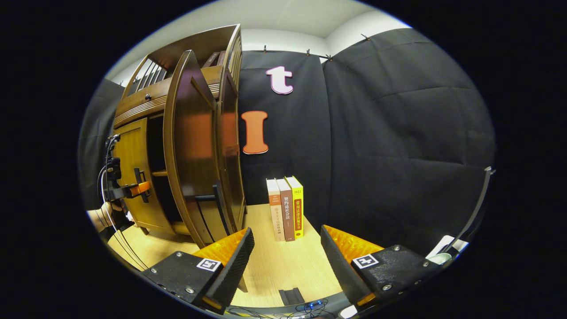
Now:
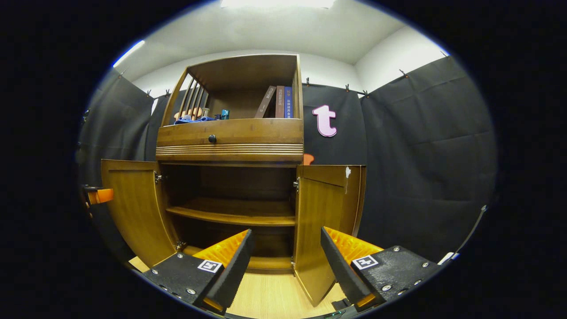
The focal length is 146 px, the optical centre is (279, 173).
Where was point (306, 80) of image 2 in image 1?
[263, 48]
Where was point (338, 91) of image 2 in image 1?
[297, 55]
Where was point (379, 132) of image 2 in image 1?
[342, 89]
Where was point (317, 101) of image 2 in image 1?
[274, 64]
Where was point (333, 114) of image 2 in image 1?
[289, 74]
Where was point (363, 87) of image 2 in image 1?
[327, 53]
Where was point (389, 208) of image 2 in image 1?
[358, 166]
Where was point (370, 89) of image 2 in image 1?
[334, 53]
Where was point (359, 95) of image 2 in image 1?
[322, 59]
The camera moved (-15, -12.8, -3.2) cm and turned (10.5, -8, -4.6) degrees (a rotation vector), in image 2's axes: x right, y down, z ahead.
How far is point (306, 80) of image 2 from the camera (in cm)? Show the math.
Same point in image 1: (263, 48)
Lens distortion: too large to triangulate
Depth ≈ 99.2 cm
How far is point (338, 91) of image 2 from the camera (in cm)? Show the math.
Same point in image 1: (297, 55)
Lens distortion: too large to triangulate
Depth ≈ 98.9 cm
